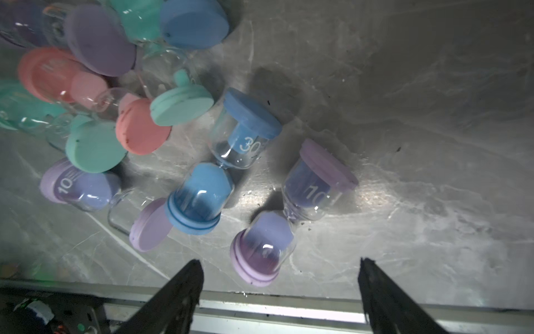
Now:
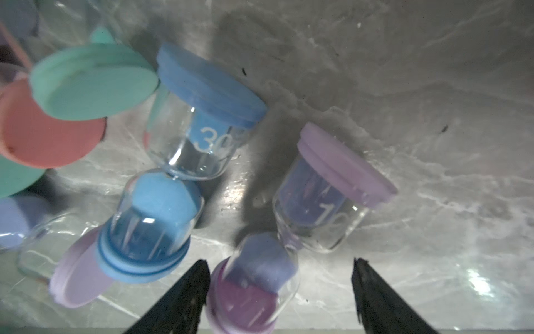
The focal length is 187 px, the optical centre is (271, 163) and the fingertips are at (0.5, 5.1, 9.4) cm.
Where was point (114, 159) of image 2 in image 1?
[172, 153]
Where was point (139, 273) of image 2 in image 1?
[192, 227]
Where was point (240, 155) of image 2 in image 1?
[261, 157]
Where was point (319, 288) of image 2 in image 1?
[310, 261]
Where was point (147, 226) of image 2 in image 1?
[200, 196]
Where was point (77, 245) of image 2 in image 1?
[148, 207]
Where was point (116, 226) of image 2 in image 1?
[179, 194]
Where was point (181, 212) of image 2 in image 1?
[222, 190]
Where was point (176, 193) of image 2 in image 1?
[219, 176]
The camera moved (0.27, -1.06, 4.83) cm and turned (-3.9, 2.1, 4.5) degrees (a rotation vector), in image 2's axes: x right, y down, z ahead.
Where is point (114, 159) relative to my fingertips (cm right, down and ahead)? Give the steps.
Match in image 1: (172, 153)
Lens distortion: small
Corrected for the turn = (172, 153) rotated by (3.9, -2.1, -4.5) degrees = (162, 148)
Disparity in x = 162 - 114 = 48 px
Pixels from centre = 162 - 271 = -109 px
Depth = (focal length * move right - pixels from centre * move ahead) / disparity = (187 * 0.27 - (-109) * 4.83) / 48 = (50.49 - (-526.47)) / 48 = 576.96 / 48 = 12.0 cm
Right of the camera = (x - centre x) * depth / focal length = (114 - 271) * 12.0 / 187 = -10.1 cm
Down from the camera = (y - centre y) * depth / focal length = (159 - 163) * 12.0 / 187 = -0.3 cm
From the fingertips = (right, down, depth) - fingertips = (-10.1, -0.3, 12.0) - (0.5, 5.1, 9.4) = (-10.6, -5.4, 2.6) cm
Is that point where the fingertips would close? no
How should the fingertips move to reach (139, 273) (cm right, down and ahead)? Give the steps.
Match in image 1: (192, 227)
Lens distortion: small
Corrected for the turn = (192, 227) rotated by (3.9, -2.1, -4.5) degrees = (190, 220)
Disparity in y = 220 - 273 = -53 px
Pixels from centre = 220 - 163 = 57 px
Depth = (focal length * move down - pixels from centre * move ahead) / disparity = (187 * (-1.06) - 57 * 4.83) / (-53) = (-198.22 - 275.31) / (-53) = -473.53 / (-53) = 8.9 cm
Right of the camera ≈ -6.3 cm
Down from the camera ≈ 4.9 cm
From the fingertips = (right, down, depth) - fingertips = (-6.3, 4.9, 8.9) - (0.5, 5.1, 9.4) = (-6.8, -0.2, -0.5) cm
Is that point where the fingertips would close? no
